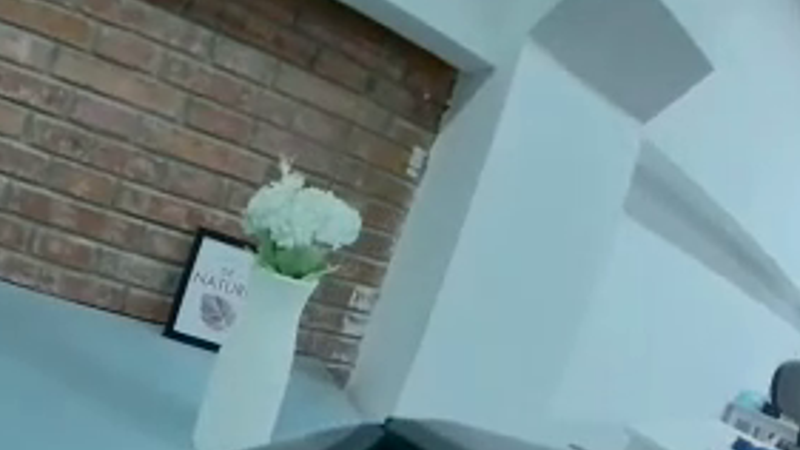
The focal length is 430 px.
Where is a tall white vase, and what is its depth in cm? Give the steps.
Pixel: (249, 383)
Edges: (218, 355), (289, 376)
Apparent size = √((289 − 218)² + (376 − 355)²) = 74 px
Physical size ≈ 8.5 cm
Depth = focal length × physical size / apparent size = 430 × 8.5 / 74 = 49.4 cm
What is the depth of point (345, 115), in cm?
82.7
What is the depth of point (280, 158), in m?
0.786
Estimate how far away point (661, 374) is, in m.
1.511
